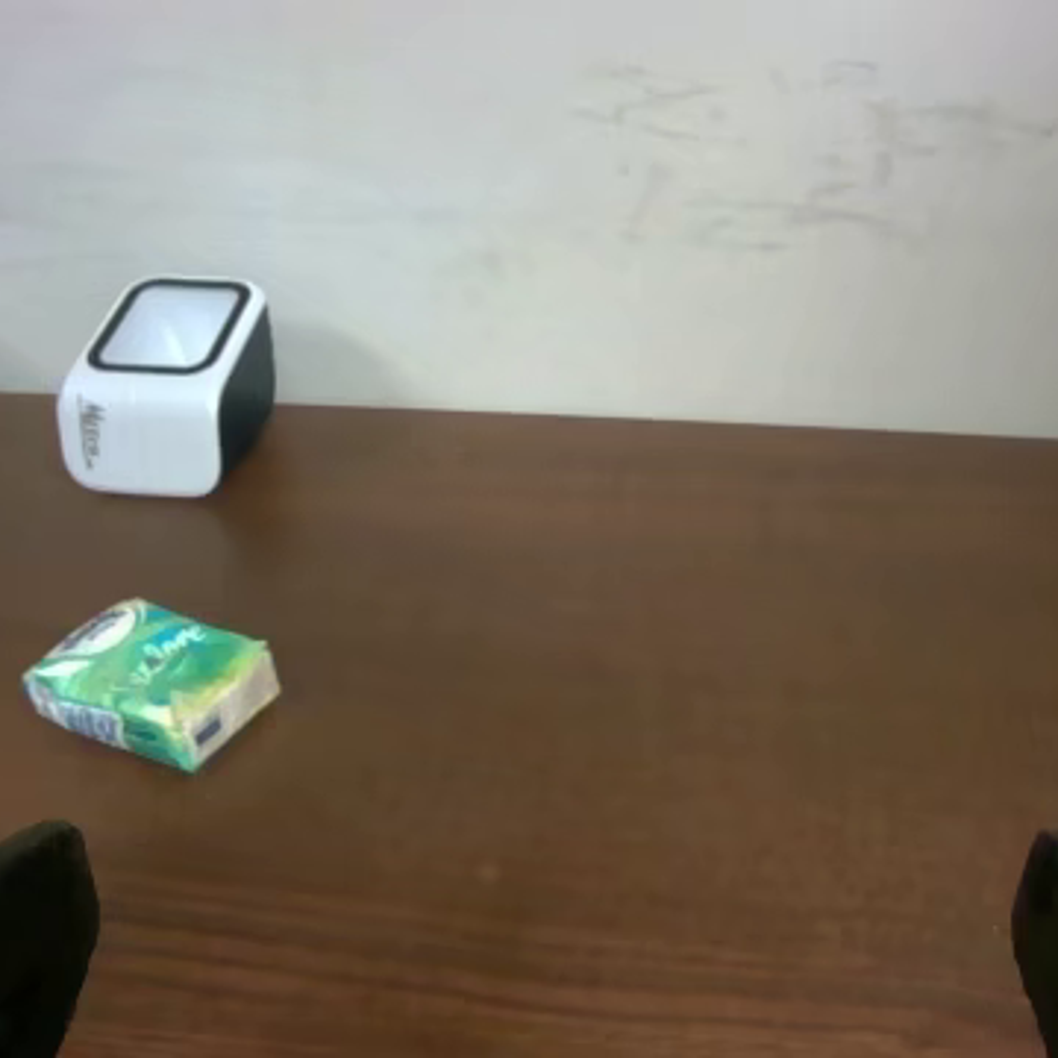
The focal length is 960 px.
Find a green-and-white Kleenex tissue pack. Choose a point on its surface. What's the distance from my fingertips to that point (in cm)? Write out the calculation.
Where the fingertips would meet: at (547, 875), depth ≈ 9.5 cm
Green-and-white Kleenex tissue pack: at (157, 680), depth ≈ 34.6 cm
Ahead = object depth - fingertip depth = 34.6 - 9.5 = 25.1 cm
Right of the fingertips ≈ -14.2 cm
Down from the fingertips ≈ 2.1 cm
Distance = sqrt(ahead^2 + right^2 + down^2) = sqrt(25.1^2 + (-14.2)^2 + 2.1^2) = 28.9 cm
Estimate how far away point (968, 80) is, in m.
0.528
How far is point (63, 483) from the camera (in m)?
0.540
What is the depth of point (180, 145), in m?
0.575
